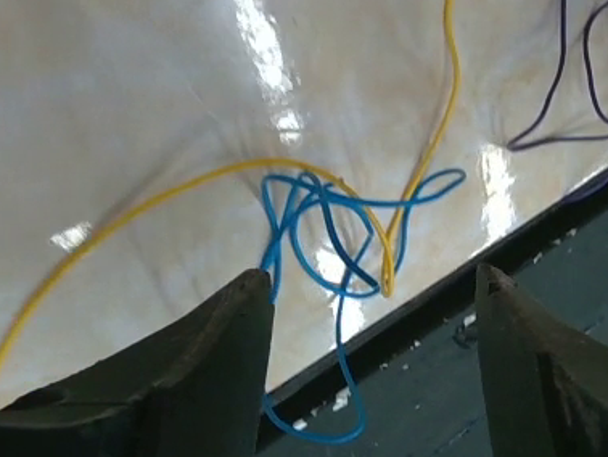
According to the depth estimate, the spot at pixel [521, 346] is 4 in from the camera.
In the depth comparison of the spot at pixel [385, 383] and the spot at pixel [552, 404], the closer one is the spot at pixel [552, 404].
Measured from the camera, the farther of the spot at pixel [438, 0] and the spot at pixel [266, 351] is the spot at pixel [438, 0].
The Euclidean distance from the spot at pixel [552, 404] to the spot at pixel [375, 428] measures 7 in.
